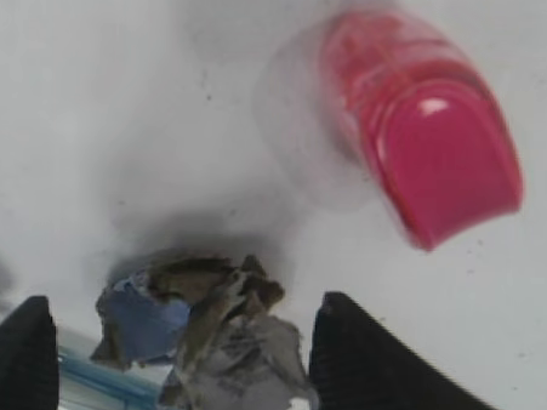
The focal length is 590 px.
**What is the full left/right, up/down, forward/back move of the jaws toward the scrap at <201, 345>?**
0.4 cm to the right, 0.0 cm down and 1.0 cm back

**Is the pink sharpener at <421, 143> leftward or rightward of the gripper?**
right

**If I want the jaws centered on the pink sharpener at <421, 143> vertically in the wrist view, how far up or down do I go?**
4.4 cm up

